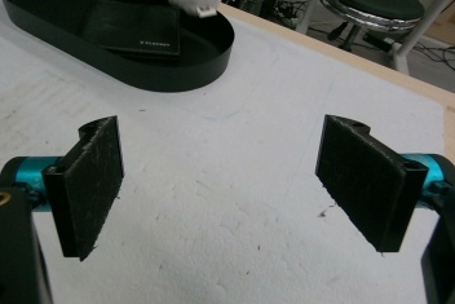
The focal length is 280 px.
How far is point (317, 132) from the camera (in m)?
0.271
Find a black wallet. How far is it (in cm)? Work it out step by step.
Position in the image: (133, 29)
Edge pixels: (82, 24), (178, 33)
Apparent size = sqrt((178 - 82)**2 + (33 - 24)**2) = 96 px
Real size ~ 10.9 cm
Depth = focal length * real size / apparent size = 280 * 10.9 / 96 = 31.8 cm
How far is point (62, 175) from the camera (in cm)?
7.3
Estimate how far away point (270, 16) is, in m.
1.764
